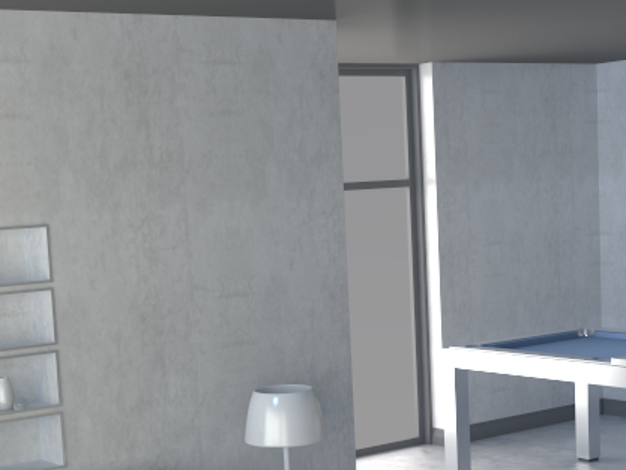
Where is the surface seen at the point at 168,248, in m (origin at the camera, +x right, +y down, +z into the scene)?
(-0.61, 0.06, 5.62)

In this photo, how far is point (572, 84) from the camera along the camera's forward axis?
31.0 ft

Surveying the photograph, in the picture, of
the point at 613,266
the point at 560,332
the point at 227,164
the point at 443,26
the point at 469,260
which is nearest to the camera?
the point at 227,164

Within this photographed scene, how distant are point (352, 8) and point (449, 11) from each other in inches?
21.0

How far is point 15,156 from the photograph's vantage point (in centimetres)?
521

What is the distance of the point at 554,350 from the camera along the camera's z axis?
7388mm

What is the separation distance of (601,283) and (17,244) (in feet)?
17.6

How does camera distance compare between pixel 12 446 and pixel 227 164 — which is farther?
pixel 227 164

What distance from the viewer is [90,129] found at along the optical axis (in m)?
5.41

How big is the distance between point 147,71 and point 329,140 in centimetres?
97

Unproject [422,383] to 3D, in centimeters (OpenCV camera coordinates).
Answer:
(73, 99, 888)

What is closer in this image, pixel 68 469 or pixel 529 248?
pixel 68 469

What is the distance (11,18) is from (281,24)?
4.21 feet

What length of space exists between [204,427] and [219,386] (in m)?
0.19

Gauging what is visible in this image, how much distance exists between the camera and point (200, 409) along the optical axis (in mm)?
5711

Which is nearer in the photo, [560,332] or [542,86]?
[560,332]

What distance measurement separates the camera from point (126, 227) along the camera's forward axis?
550 cm

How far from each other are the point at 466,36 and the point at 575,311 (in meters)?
2.99

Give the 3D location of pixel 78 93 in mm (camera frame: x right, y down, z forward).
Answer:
(-937, -560, 5374)

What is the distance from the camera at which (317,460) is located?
6.09 m

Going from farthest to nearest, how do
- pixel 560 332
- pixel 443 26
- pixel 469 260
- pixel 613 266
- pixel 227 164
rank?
pixel 613 266
pixel 469 260
pixel 560 332
pixel 443 26
pixel 227 164

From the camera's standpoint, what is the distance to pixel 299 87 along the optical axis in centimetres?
603

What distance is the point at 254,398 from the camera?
5.50m
